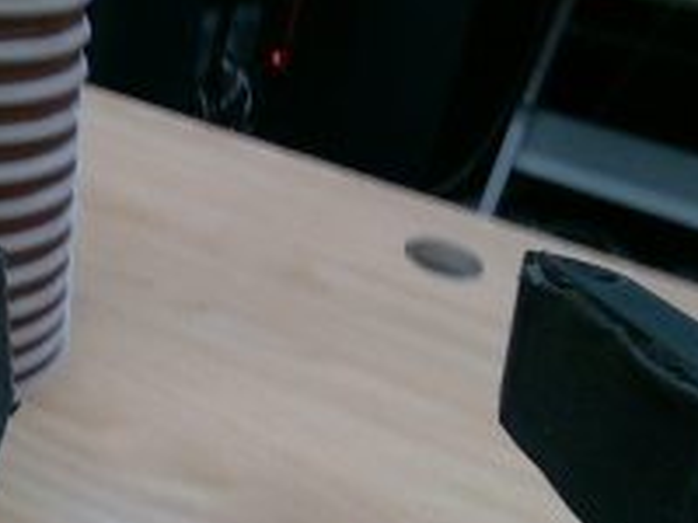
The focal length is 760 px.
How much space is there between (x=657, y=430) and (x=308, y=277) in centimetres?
36.2

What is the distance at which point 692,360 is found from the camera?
0.078m

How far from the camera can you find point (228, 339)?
36.6 centimetres

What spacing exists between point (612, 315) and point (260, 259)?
0.363 m

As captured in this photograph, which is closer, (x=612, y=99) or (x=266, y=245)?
(x=266, y=245)

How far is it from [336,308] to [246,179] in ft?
0.530

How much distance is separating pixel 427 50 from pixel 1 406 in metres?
1.676

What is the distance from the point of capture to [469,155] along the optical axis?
206.6 centimetres

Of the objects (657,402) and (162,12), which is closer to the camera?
(657,402)

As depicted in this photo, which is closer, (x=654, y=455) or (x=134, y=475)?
(x=654, y=455)

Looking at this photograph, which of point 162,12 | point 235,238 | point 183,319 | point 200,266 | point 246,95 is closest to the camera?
point 183,319

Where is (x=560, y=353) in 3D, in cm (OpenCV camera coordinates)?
(2.3, 1.1, 9.3)

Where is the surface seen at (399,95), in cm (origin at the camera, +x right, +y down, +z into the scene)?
(10.5, -37.0, 175.5)

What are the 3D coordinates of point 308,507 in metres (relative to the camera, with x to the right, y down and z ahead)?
(-0.016, 0.092, 0.286)

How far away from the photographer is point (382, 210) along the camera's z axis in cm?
53.9

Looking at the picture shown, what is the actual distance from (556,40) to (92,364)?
1.637 m

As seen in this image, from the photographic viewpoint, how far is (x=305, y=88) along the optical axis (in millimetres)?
1860

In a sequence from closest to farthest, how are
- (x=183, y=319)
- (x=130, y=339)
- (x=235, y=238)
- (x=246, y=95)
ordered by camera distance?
(x=130, y=339)
(x=183, y=319)
(x=235, y=238)
(x=246, y=95)

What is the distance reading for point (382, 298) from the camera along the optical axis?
1.426ft

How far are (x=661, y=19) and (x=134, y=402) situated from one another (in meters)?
1.791

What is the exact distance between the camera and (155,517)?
0.262m

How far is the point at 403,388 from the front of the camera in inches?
14.42

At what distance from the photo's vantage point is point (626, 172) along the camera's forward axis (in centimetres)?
185.0
